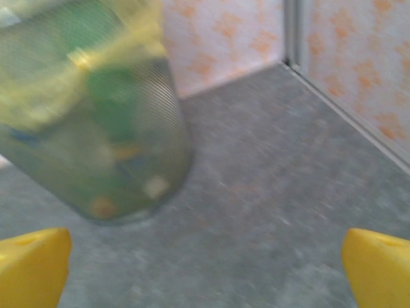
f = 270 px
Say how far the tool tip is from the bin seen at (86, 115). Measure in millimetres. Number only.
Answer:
178
